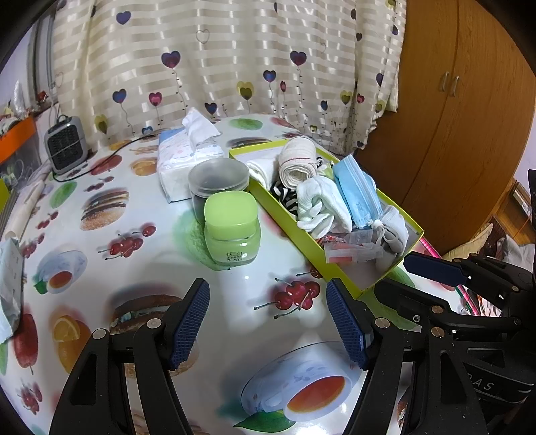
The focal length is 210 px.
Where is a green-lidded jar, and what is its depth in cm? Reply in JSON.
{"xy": [231, 221], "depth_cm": 16.9}
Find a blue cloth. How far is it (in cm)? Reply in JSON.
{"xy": [356, 186], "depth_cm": 20.9}
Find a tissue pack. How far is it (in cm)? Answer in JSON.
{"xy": [177, 157], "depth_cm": 23.1}
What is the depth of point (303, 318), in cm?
17.6
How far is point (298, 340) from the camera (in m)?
0.160
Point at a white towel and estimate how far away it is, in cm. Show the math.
Location: (296, 157)
Edges: (279, 163), (316, 162)
Size in pixels = √((316 - 279)² + (163 - 162)²) = 37 px
True size ≈ 4.4 cm
Distance = focal length · true size / size in pixels = 210 · 4.4 / 37 = 25.0 cm
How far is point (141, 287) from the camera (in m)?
0.177
